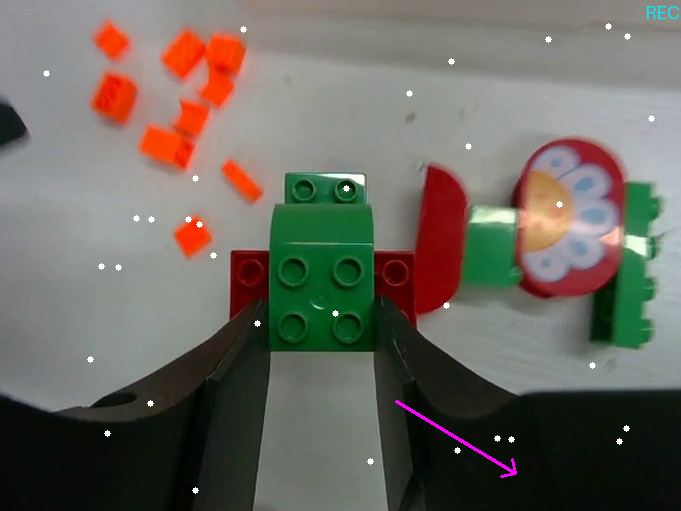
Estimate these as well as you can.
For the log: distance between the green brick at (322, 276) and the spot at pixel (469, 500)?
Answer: I get 9.2 cm.
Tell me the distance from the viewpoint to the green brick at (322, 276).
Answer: Looks like 14.0 cm.
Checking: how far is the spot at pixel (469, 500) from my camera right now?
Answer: It's 5.2 cm away.
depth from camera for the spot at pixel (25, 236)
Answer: Around 27.4 cm.
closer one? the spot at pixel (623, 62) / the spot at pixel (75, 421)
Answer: That's the spot at pixel (75, 421).
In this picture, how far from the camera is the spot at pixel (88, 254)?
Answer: Maybe 26.3 cm.
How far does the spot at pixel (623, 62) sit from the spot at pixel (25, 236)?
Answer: Somewhere around 32.9 cm.
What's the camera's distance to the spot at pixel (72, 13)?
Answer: That's 29.1 cm.
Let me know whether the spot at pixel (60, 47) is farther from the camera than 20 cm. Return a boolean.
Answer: True
